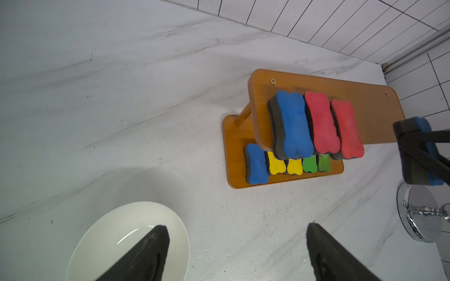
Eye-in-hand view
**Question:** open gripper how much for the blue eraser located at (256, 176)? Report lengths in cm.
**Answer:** Just about 3.6 cm.

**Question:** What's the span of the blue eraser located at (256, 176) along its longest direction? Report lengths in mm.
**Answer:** I make the blue eraser located at (256, 176) about 68 mm.

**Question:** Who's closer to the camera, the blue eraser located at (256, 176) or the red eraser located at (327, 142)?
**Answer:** Going with the red eraser.

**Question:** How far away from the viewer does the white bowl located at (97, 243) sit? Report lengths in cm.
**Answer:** Looks like 18.8 cm.

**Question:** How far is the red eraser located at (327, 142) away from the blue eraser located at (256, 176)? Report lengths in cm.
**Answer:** Around 13.6 cm.

